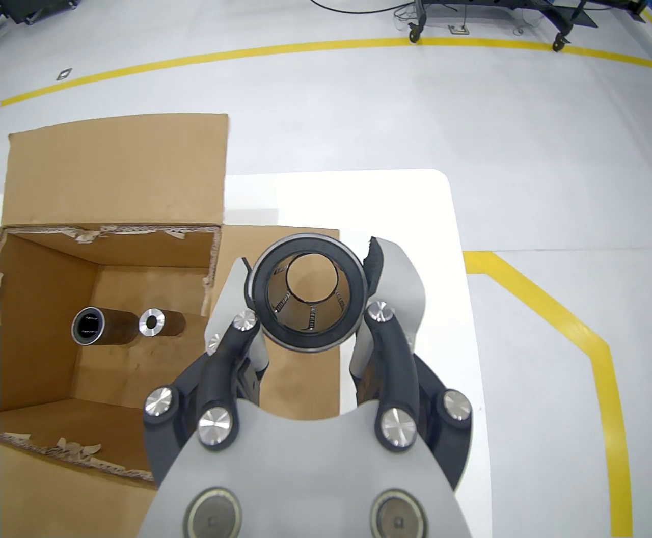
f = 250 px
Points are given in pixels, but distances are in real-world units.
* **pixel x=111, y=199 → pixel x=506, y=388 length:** 46.9 in
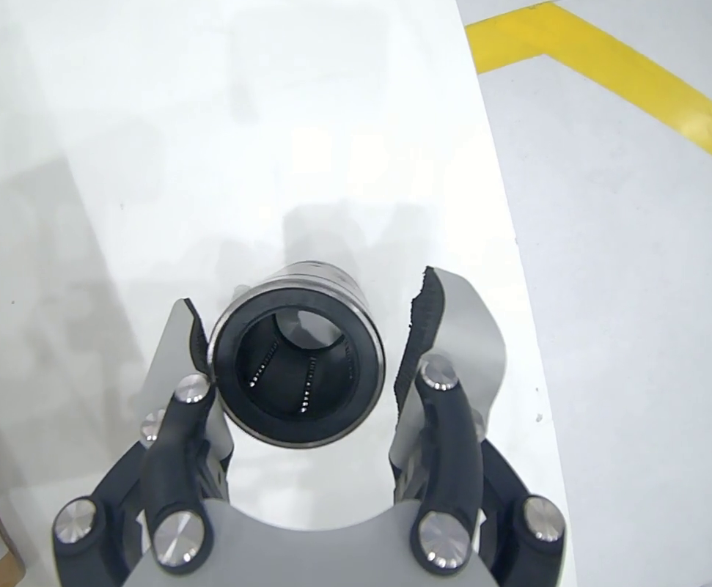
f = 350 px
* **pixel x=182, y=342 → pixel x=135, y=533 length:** 1.9 in
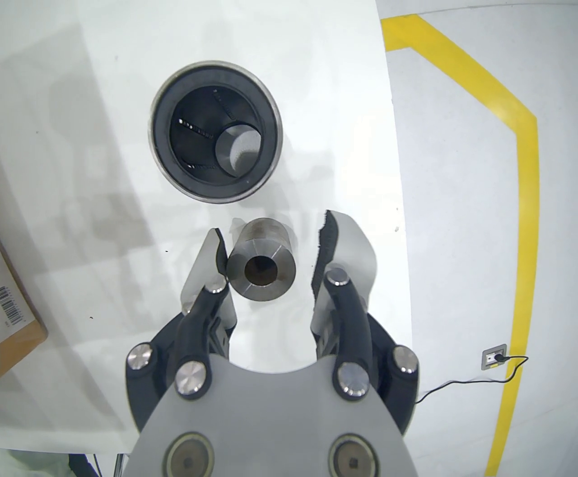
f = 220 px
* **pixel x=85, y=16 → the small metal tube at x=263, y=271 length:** 7.9 in
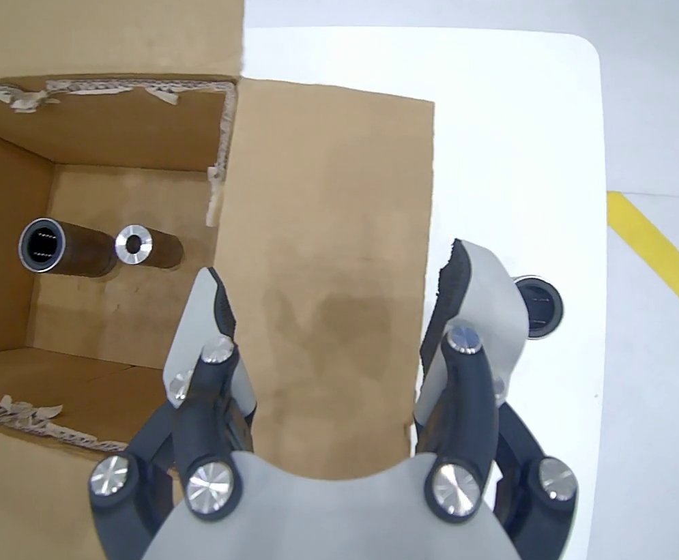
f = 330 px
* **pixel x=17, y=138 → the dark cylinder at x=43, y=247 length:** 4.4 in
